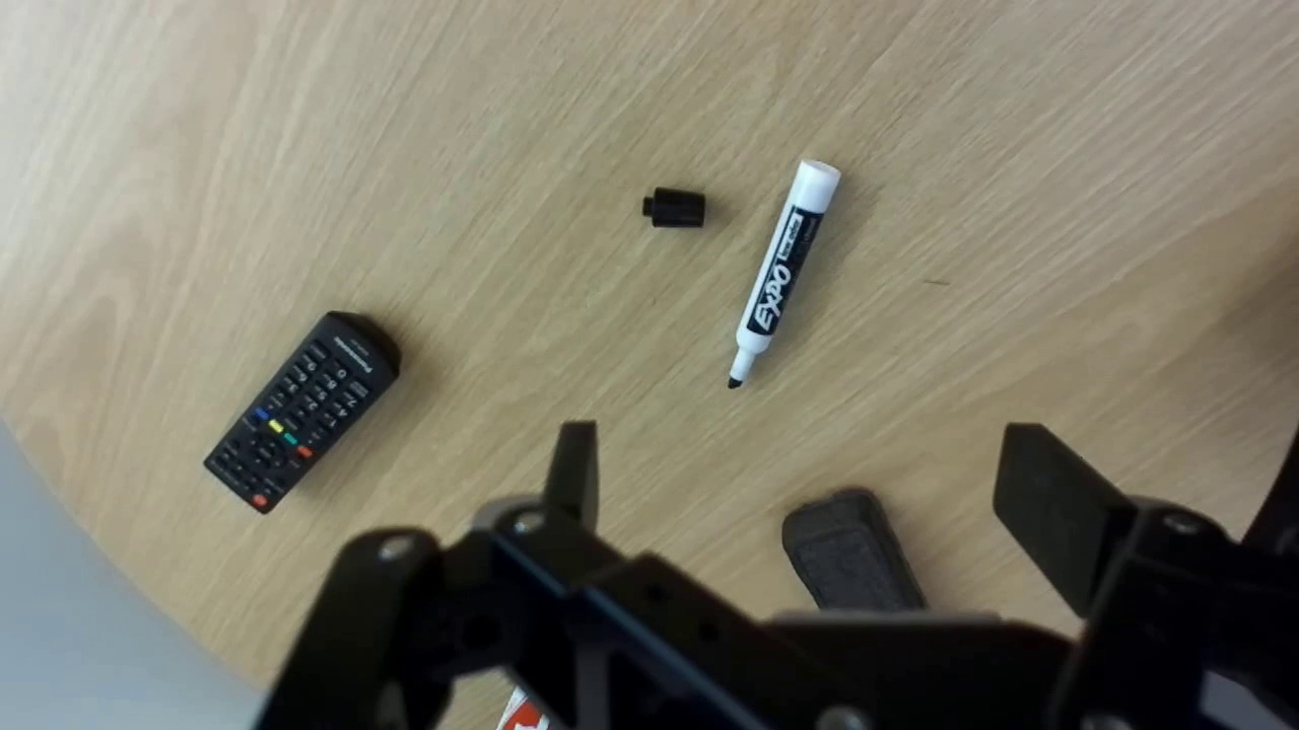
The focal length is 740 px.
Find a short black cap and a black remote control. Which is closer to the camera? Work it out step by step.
Short black cap: pixel (674, 209), depth ~ 34.3 cm
Black remote control: pixel (336, 376), depth ~ 41.5 cm
Compare the depths: 34.3 < 41.5
Closer to the camera: short black cap
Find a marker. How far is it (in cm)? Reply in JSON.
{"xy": [814, 186], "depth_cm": 32.4}
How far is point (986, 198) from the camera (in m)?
0.33
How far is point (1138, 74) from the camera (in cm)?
29.3
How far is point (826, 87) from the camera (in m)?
0.32
